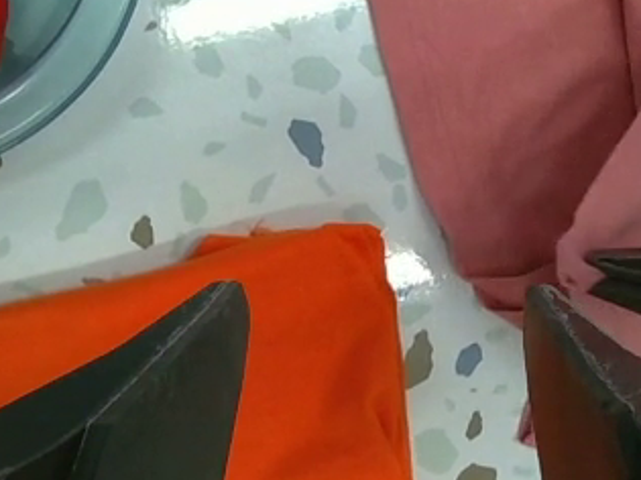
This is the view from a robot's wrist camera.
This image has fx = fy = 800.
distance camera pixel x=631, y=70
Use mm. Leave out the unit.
357
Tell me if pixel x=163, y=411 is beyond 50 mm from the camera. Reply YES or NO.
YES
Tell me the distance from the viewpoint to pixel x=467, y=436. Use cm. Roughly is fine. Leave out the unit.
37
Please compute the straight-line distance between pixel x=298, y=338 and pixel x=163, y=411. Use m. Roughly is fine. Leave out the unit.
0.21
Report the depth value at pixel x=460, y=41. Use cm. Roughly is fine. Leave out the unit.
34
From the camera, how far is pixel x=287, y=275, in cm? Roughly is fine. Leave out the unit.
31
